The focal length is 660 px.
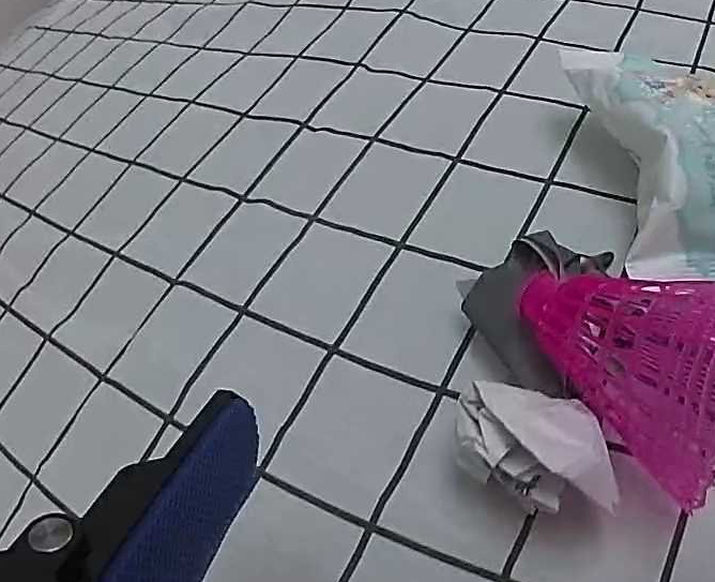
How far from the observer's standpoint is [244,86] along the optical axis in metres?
0.323

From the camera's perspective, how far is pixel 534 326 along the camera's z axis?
163 mm

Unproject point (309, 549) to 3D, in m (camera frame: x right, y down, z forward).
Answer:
(-0.016, 0.071, 0.173)

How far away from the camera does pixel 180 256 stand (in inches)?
10.10

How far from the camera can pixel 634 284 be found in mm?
140

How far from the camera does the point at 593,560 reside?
0.151 m

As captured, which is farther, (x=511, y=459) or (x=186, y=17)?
(x=186, y=17)

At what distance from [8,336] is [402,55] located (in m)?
0.227

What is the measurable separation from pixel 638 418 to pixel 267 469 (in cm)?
10.9

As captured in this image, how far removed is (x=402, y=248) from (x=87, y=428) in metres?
0.131

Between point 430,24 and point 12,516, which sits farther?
point 430,24

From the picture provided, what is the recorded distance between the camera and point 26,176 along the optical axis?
0.328 metres

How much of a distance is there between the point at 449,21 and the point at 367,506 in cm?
24.9

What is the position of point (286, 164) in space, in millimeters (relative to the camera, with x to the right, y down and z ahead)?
(-31, -52, 275)

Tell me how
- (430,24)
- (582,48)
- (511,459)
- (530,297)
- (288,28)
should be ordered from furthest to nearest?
(288,28) → (430,24) → (582,48) → (530,297) → (511,459)

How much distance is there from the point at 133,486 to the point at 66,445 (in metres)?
0.146

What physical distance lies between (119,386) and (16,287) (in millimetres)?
92

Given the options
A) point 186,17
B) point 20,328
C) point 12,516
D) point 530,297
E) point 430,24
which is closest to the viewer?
point 530,297

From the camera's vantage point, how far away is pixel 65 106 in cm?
36.5

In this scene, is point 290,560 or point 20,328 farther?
point 20,328

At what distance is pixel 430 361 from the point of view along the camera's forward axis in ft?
0.656

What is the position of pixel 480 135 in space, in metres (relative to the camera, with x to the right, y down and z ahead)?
(0.049, -0.063, 0.258)

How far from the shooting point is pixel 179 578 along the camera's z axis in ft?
0.285
